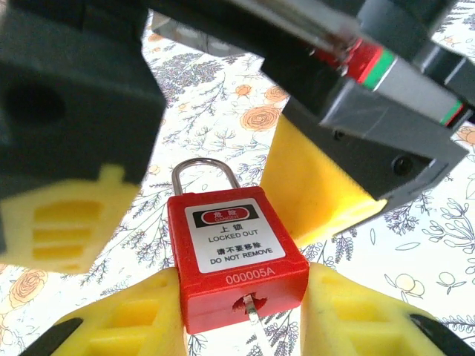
### the depth at the padlock at column 234, row 251? Roughly is fine. Reply in plain English.
Depth: 8 centimeters.

### Which way in the onboard image, up or down, gets the tool pointing at the padlock at column 234, row 251? Reply in plain English.
It has to go up to point at the padlock at column 234, row 251.

